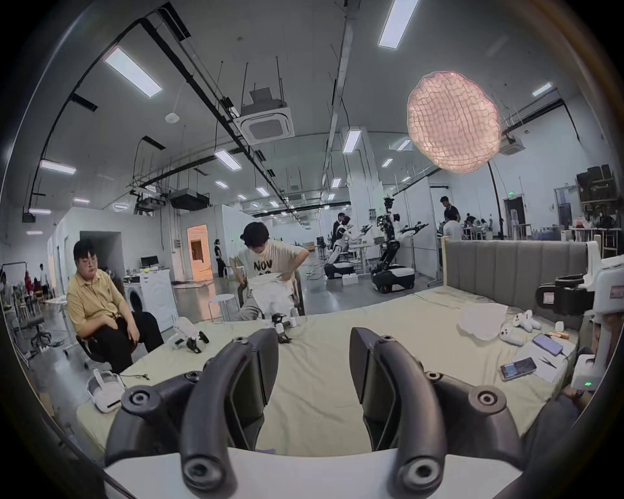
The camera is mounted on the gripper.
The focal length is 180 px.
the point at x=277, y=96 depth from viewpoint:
398.0 cm
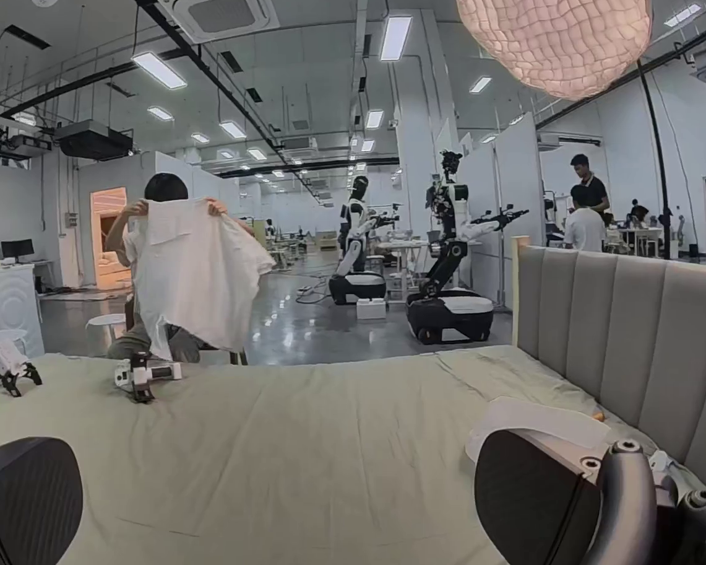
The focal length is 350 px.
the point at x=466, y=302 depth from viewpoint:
277.5 cm
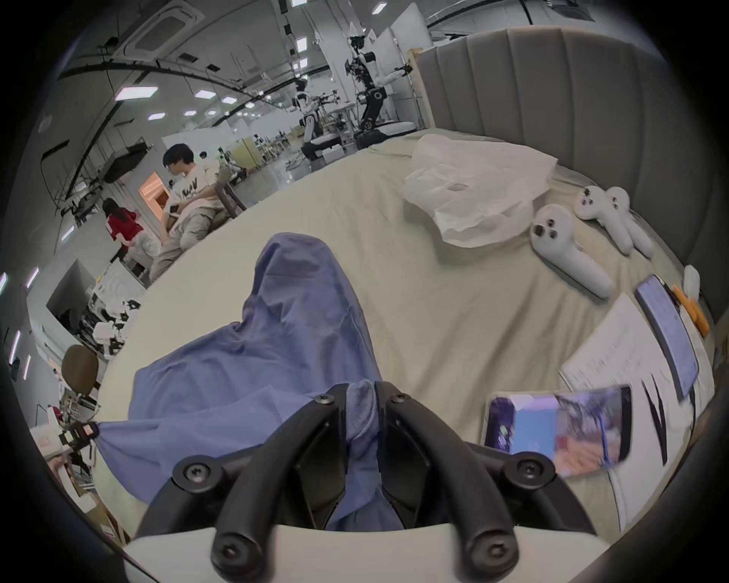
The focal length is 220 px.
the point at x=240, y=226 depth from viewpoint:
64.4 cm
